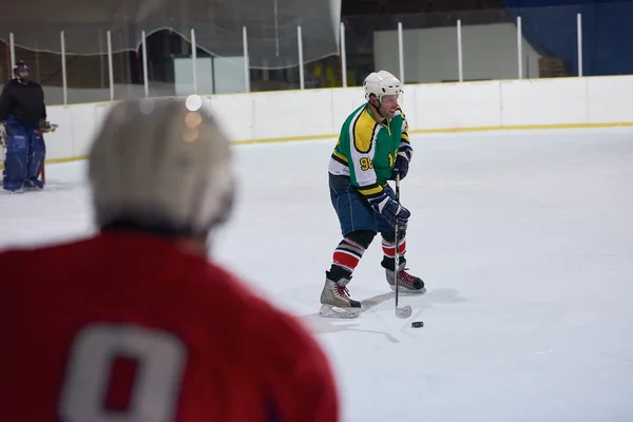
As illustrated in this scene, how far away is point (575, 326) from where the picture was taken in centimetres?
709

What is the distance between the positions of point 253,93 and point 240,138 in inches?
25.4

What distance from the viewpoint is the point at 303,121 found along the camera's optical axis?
24839 millimetres

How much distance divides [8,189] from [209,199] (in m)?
15.5

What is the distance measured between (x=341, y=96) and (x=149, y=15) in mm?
2815

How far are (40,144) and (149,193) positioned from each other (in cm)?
1567

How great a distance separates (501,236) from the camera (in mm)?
10918

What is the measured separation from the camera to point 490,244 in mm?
10456

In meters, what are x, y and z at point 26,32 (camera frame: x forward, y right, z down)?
(21.92, -3.43, -2.12)

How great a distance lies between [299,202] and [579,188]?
2.22 m

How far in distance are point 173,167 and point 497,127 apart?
2353 cm

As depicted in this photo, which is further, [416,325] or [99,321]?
[416,325]

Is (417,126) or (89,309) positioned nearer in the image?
(89,309)

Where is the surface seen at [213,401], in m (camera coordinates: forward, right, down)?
(1.55, -0.09, 0.16)

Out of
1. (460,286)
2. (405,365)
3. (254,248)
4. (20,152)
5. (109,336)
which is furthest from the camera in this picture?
(20,152)

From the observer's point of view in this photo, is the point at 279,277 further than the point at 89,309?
Yes

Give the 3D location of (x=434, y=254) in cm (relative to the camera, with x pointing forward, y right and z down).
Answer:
(1008, 64, 24)

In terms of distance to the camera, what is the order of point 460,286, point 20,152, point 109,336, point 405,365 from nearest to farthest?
point 109,336 < point 405,365 < point 460,286 < point 20,152

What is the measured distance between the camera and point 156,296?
1.54m

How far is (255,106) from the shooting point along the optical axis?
24.5 metres

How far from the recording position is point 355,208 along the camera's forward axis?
7603 mm

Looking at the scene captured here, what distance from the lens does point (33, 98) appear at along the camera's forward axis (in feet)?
54.7

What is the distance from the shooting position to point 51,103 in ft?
72.3
